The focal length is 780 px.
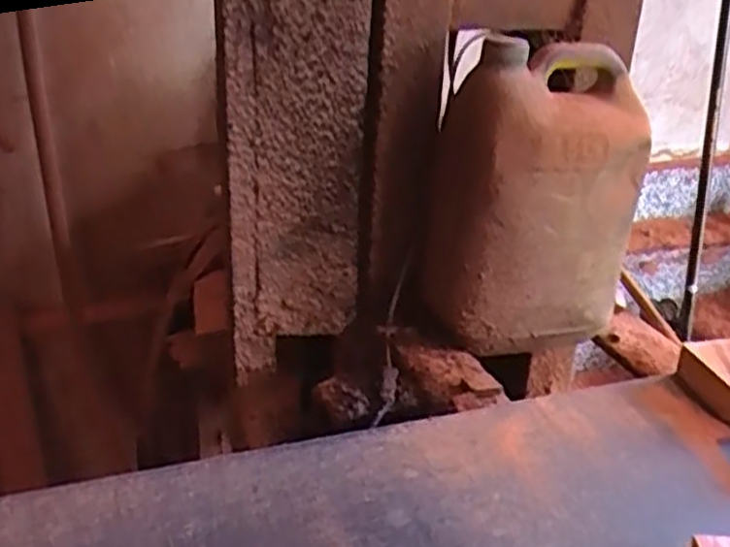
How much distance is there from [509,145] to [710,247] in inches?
51.16

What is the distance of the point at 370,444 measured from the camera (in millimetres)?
545

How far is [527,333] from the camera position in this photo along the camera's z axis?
74.8 centimetres

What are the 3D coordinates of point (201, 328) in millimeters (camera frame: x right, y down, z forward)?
(-213, 72, 1019)

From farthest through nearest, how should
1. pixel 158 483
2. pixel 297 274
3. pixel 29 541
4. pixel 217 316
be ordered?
pixel 217 316 > pixel 297 274 > pixel 158 483 > pixel 29 541

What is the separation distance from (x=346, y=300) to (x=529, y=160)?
22.1cm

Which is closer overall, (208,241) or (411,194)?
(411,194)

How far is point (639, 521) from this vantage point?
1.621 feet

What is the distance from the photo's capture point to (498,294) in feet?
2.365

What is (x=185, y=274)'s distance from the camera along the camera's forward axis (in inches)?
47.59

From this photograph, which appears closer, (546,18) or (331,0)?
(331,0)

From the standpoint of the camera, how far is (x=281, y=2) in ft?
2.207

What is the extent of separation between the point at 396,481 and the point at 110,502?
18.0cm

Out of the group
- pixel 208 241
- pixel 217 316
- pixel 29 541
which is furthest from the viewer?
pixel 208 241

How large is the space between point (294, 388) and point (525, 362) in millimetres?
285

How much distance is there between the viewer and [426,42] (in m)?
0.731

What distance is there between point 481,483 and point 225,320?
557 mm

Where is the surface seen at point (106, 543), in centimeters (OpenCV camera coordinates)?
(-14.8, 15.5, 44.8)

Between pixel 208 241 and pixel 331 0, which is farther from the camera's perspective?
pixel 208 241

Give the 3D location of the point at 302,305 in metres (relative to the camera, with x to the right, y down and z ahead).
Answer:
(-0.061, 0.032, 0.766)

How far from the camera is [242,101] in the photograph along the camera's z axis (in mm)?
706

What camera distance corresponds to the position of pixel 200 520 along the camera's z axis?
0.470 meters

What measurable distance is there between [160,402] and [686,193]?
1206 millimetres
